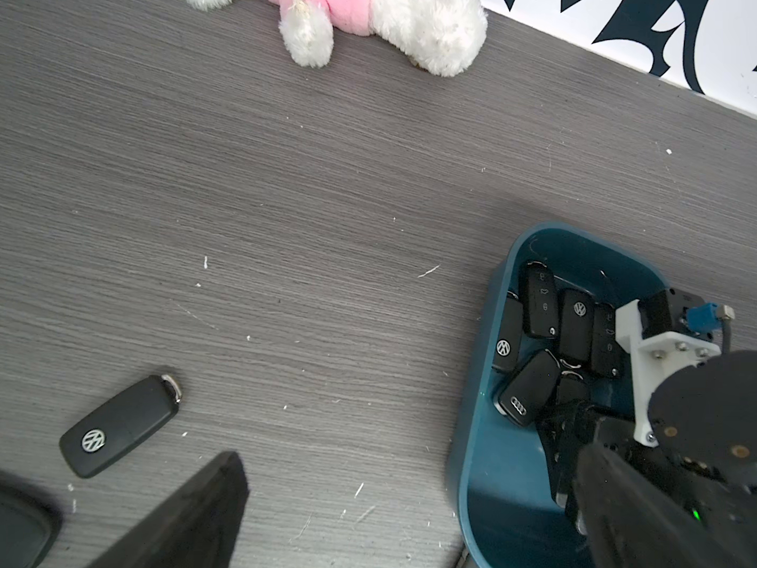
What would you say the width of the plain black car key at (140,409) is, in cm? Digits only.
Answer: 3.4
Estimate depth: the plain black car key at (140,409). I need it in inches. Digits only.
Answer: 9.5
